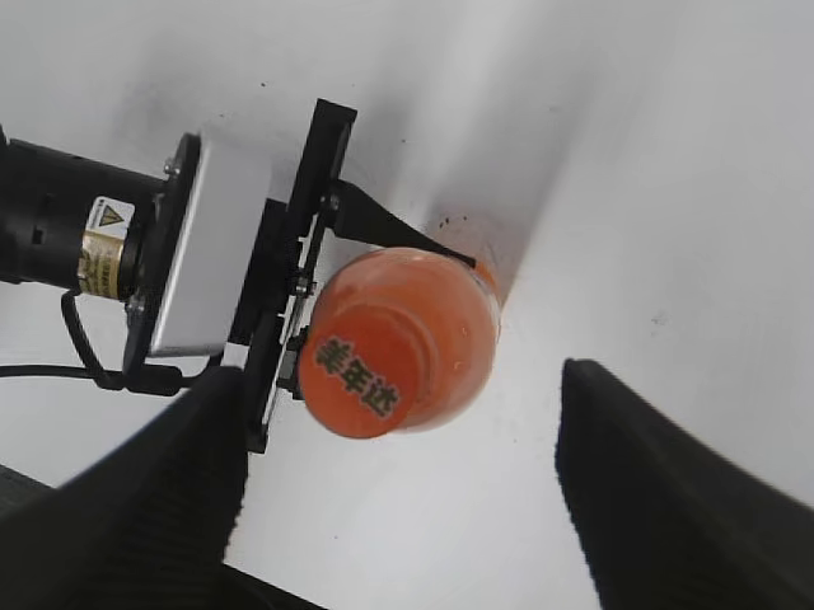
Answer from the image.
**Question:** How far should you strafe to line up with the label @ (111,215)?
a: 0.11 m right
b: 0.11 m left
**Answer:** b

**Question:** How far does the label @ (111,215) lie from the point of view of this shot?
a: 0.16 m
b: 0.25 m
**Answer:** b

**Question:** What advance is still needed to bring the fingertips level with the orange cap?
a: 0.04 m
b: 0.02 m
c: 0.08 m
d: 0.01 m
**Answer:** b

**Question:** How far is the orange cap laterally from where the fingertips are? Round it.
**Answer:** 0.01 m left

